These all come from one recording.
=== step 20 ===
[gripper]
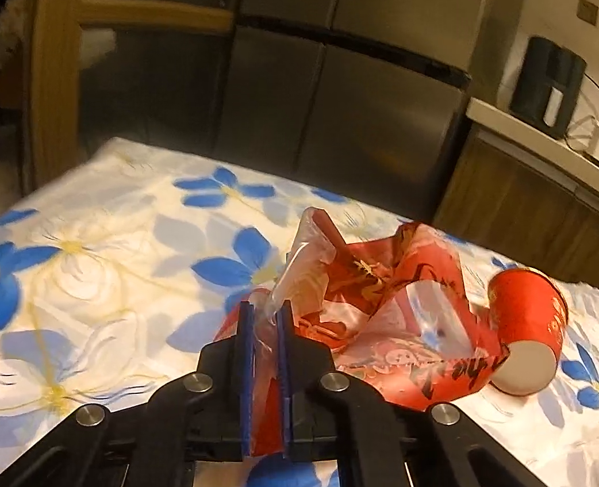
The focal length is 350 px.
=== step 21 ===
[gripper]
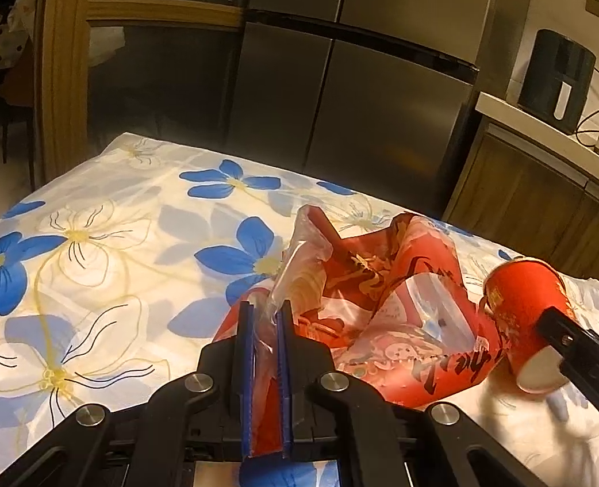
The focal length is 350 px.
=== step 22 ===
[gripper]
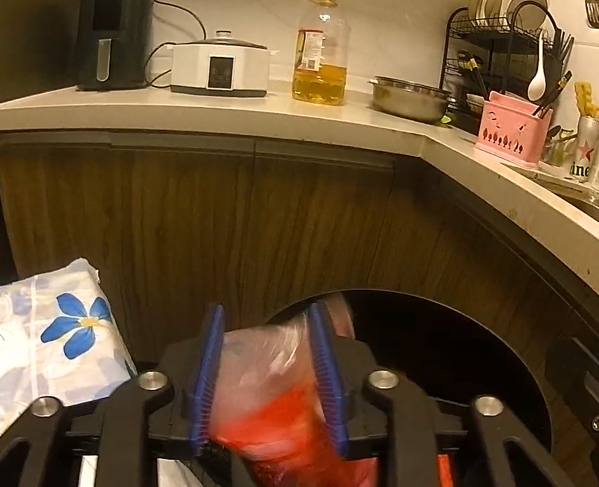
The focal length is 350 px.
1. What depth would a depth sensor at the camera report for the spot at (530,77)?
It's about 0.853 m away.
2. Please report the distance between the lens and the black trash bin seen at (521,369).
The depth is 0.227 m.
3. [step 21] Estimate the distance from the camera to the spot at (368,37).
Around 0.725 m.
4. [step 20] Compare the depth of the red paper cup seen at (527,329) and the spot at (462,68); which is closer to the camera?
The red paper cup seen at (527,329), I think.
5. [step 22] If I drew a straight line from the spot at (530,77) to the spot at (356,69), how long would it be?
roughly 0.602 m
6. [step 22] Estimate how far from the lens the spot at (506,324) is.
Maybe 0.444 m.
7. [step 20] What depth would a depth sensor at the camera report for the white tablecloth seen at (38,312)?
It's about 0.155 m away.
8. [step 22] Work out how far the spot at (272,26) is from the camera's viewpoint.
It's 1.008 m away.
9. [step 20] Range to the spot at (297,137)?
Close to 0.935 m.
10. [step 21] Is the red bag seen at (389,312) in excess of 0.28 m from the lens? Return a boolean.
False
